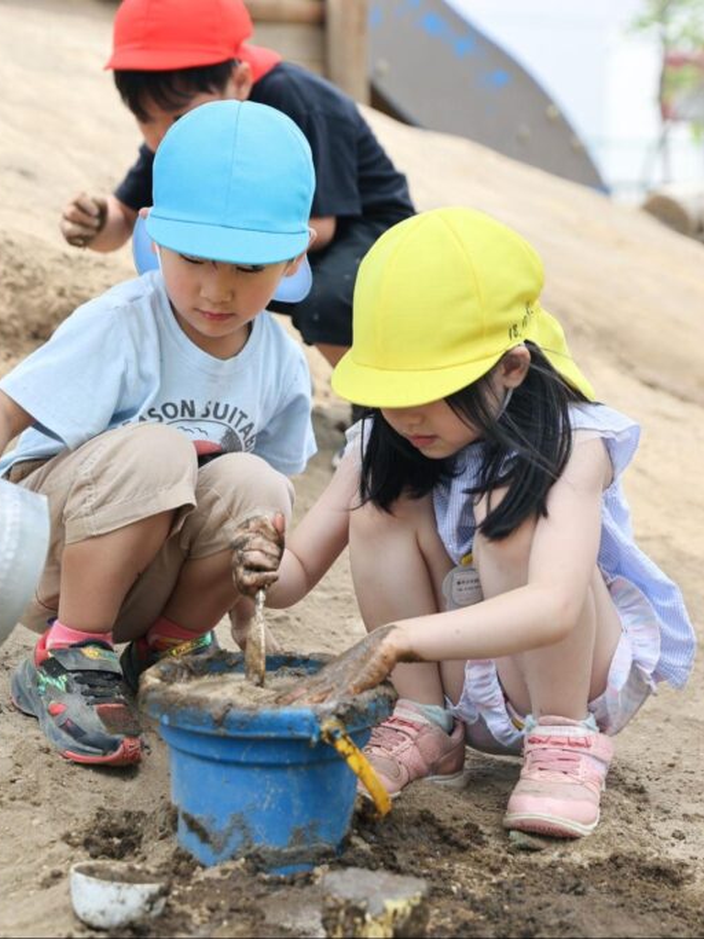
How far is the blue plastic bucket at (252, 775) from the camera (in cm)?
204.9
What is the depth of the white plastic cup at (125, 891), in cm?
190.3
